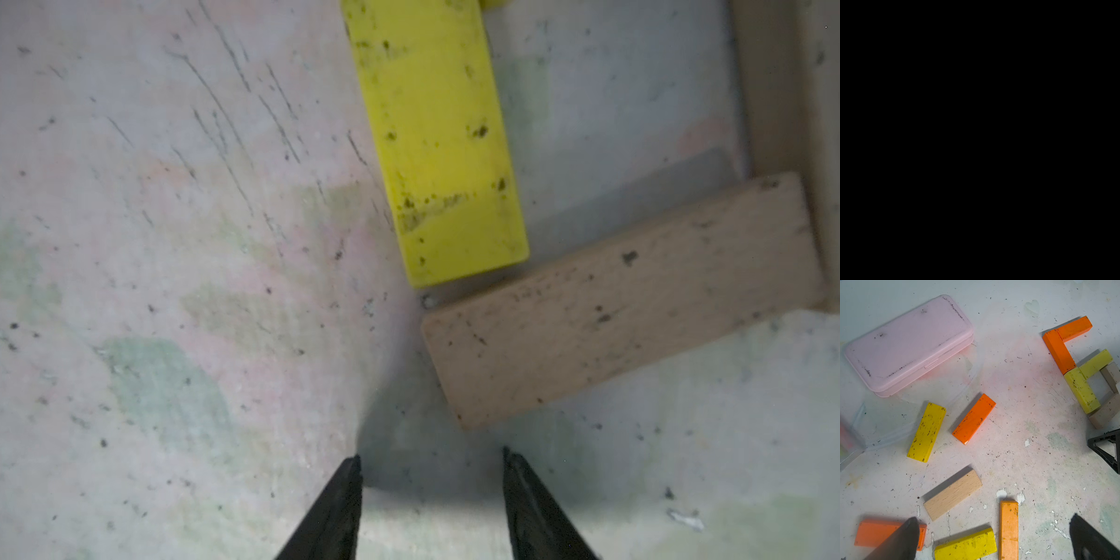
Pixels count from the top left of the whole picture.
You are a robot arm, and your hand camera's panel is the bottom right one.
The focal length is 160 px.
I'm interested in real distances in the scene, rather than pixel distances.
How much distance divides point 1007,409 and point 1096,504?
0.775 feet

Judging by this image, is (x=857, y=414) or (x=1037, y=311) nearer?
(x=857, y=414)

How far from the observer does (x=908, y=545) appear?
0.263 feet

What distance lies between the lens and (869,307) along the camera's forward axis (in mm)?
314

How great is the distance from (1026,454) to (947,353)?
0.221 m

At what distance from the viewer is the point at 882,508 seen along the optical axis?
0.244 metres

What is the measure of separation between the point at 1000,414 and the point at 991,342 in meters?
0.139

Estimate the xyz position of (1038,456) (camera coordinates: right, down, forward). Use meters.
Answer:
(0.108, 0.064, 0.278)

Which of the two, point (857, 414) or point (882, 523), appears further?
point (857, 414)

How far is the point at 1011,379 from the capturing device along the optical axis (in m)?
0.308

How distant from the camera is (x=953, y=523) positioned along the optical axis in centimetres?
24.5

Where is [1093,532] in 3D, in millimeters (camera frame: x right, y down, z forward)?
(55, 51, 68)

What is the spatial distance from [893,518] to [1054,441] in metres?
0.293

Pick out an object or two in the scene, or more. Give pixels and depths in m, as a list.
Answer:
- pink case [910,345]: 0.272 m

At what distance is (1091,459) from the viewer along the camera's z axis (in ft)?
0.938

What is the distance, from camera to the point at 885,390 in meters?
0.262

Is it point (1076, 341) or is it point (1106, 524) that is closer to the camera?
point (1106, 524)

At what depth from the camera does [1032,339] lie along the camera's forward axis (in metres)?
0.332
